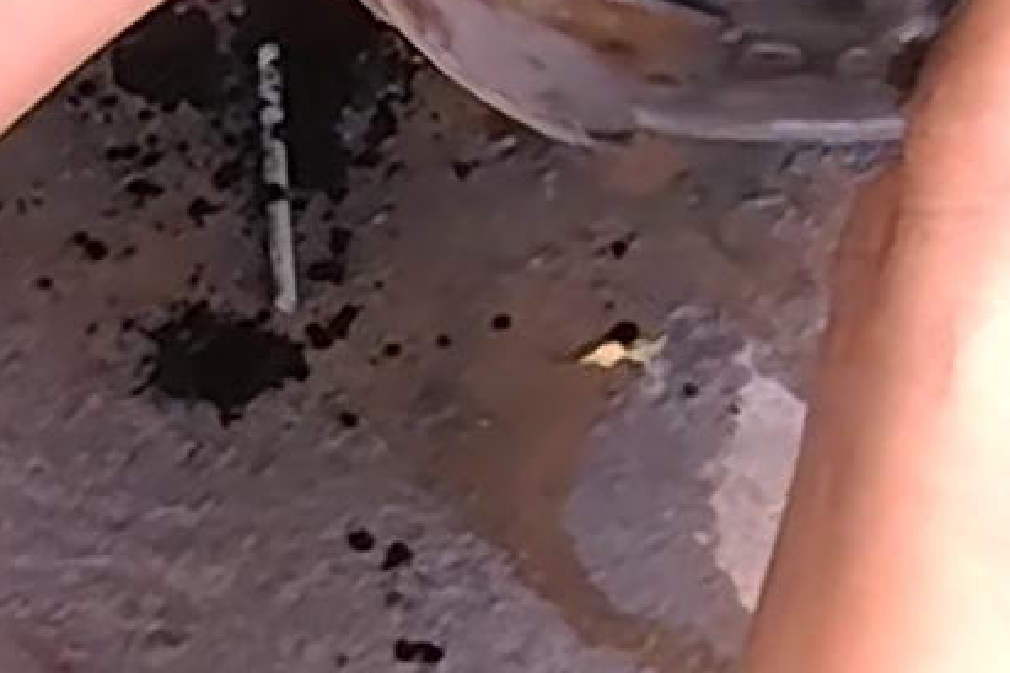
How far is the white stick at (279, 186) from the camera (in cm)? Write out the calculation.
Edges: (264, 42), (287, 328)
True size ≈ 13.7 cm
Size in the image = √((287 − 264)² + (328 − 42)²) = 287 px
Focal length ≈ 1720 px
Distance = focal length × true size ÷ size in the image = 1720 × 13.7 ÷ 287 = 82.1 cm
